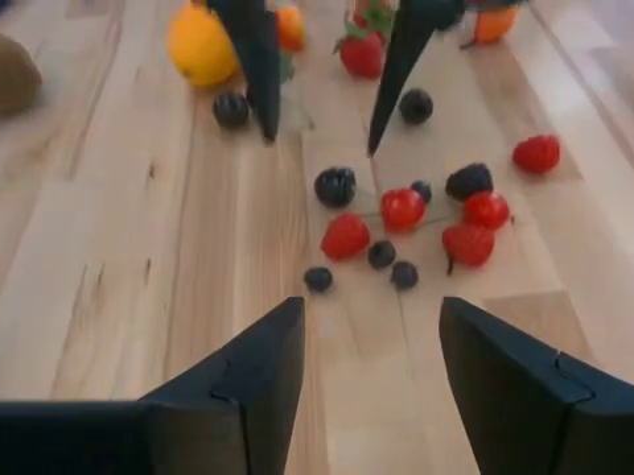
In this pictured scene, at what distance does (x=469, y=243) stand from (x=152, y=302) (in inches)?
6.78

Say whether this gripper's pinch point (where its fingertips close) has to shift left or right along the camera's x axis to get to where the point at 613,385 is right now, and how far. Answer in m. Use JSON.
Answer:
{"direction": "right", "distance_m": 0.028}

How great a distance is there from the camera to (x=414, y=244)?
24.2 cm

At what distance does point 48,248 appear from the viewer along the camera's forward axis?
0.262 m

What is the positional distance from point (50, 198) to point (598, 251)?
1.105 ft

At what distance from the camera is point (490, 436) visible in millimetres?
77

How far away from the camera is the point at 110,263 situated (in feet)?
0.827

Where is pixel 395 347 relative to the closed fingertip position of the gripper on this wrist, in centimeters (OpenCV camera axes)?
(2.3, 3.4, 10.1)

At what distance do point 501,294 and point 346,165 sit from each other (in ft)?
0.413

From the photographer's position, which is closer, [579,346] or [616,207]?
[579,346]

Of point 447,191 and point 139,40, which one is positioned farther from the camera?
point 139,40

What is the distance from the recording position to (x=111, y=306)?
23.6 cm

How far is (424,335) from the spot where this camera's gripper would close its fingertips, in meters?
0.114

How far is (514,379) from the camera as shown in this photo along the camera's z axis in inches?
2.71

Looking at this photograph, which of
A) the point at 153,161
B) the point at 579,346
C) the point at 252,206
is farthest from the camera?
the point at 153,161

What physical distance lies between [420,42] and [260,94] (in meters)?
0.086

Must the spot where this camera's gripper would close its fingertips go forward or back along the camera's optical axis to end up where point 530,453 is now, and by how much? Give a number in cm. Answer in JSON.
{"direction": "back", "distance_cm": 4.4}

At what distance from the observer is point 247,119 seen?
31.5 centimetres

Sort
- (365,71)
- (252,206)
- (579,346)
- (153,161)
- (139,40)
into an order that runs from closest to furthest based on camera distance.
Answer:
(579,346) < (252,206) < (153,161) < (365,71) < (139,40)

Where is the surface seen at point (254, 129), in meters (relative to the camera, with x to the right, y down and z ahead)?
(-0.044, -0.077, 0.308)

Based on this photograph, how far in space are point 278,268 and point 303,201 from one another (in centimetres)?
5.0

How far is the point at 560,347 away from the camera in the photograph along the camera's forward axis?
0.202 meters

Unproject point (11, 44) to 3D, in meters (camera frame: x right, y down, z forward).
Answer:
(-0.222, -0.141, 0.323)

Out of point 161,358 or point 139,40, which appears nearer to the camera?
point 161,358

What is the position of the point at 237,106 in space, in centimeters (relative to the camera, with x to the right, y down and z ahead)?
(-5.5, -9.1, 30.0)

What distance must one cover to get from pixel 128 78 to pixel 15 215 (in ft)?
0.472

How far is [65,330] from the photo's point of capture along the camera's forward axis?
23.0 cm
